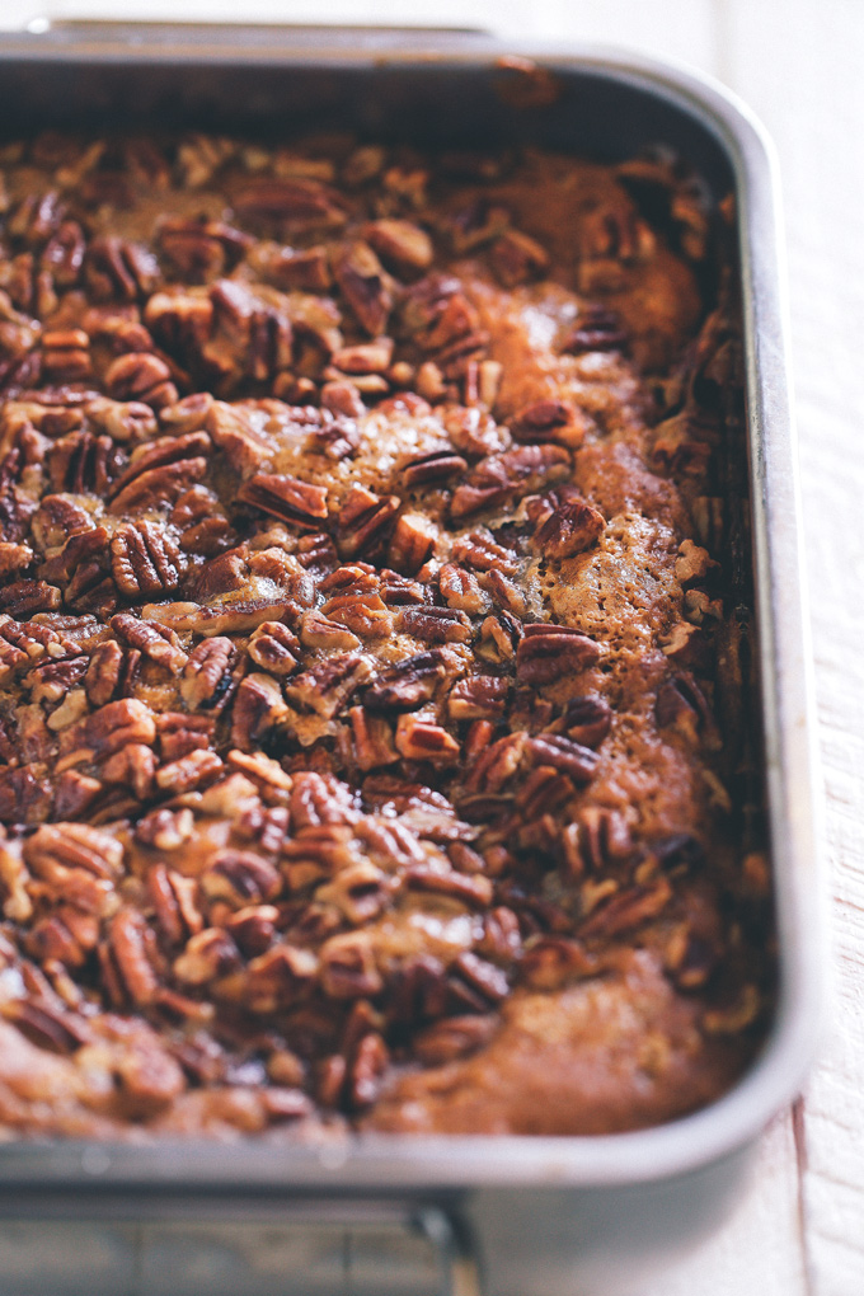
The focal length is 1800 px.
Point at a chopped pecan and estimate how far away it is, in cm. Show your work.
Pixel: (510, 477)
Opposite edges: (450, 505), (567, 452)
Span in pixels = √((567 − 450)² + (505 − 452)²) = 128 px
Physical span ≈ 2.5 cm
Distance = focal length × physical span ÷ span in pixels = 1800 × 2.5 ÷ 128 = 35.2 cm
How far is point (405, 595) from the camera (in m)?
0.337
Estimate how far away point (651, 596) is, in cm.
33.6
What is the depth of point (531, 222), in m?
0.397
